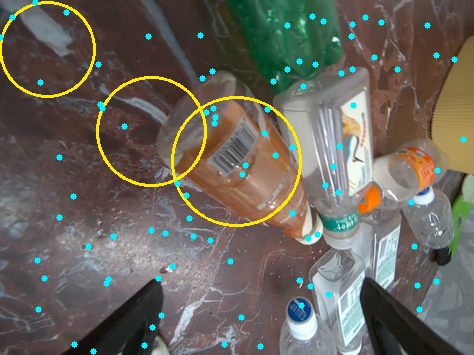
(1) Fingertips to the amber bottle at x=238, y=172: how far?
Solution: 54 millimeters in a straight line.
